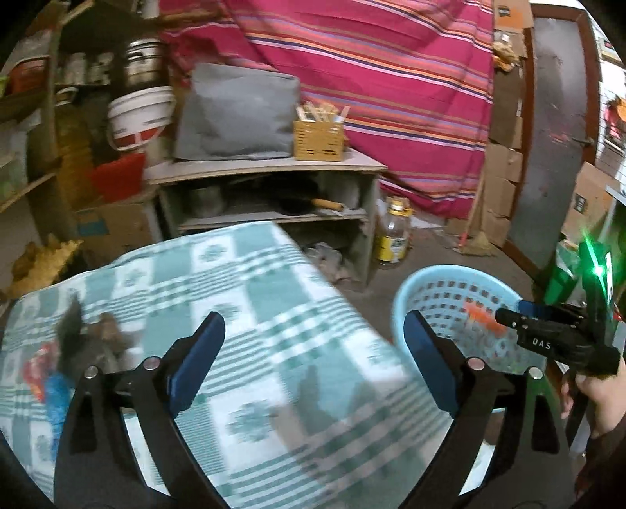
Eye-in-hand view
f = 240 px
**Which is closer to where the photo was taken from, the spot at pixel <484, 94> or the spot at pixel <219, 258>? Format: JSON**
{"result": "spot at pixel <219, 258>"}

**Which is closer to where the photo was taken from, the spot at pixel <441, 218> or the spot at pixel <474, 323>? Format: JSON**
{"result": "spot at pixel <474, 323>"}

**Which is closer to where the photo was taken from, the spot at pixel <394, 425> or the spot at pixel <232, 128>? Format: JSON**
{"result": "spot at pixel <394, 425>"}

